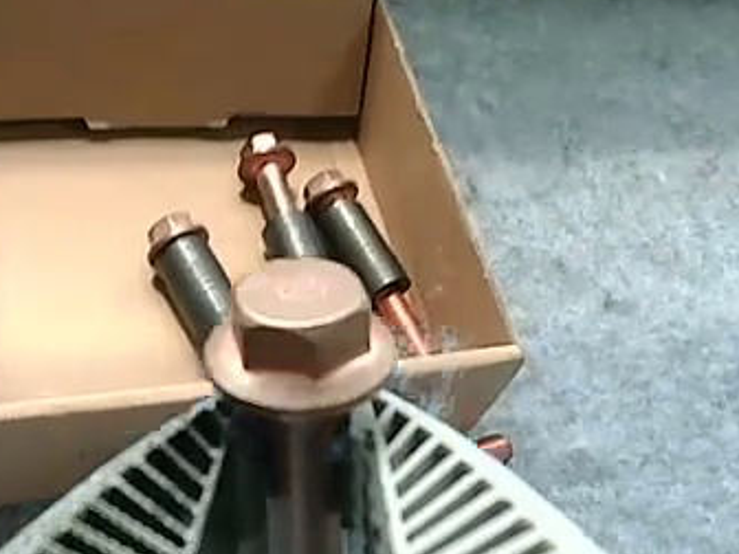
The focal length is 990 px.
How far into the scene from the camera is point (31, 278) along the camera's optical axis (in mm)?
302

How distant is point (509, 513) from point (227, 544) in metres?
0.032

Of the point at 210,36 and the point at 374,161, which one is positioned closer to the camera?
the point at 210,36

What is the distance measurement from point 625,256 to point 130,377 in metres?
0.194

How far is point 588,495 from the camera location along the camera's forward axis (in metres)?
0.316

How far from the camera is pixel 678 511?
323 millimetres

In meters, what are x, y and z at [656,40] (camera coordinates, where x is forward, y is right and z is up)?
(0.468, 0.134, 0.111)

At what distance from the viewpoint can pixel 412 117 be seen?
1.075ft

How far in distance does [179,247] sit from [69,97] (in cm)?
7.0

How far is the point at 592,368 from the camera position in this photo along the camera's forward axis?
1.135 ft

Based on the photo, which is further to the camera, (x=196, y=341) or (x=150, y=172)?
(x=150, y=172)

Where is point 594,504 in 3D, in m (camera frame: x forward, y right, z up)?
(0.315, 0.070, -0.071)

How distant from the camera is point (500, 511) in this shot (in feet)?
0.340

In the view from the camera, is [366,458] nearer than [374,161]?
Yes

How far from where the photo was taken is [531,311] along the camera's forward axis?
35.3 cm

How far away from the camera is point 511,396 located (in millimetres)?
330

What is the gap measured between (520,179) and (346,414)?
0.280 meters

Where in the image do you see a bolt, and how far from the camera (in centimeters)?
(298, 333), 11.4 centimeters
